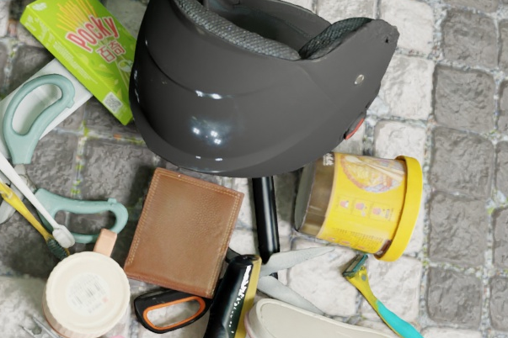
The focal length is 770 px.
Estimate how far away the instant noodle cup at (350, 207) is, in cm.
85.2
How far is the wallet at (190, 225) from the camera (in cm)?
81.2
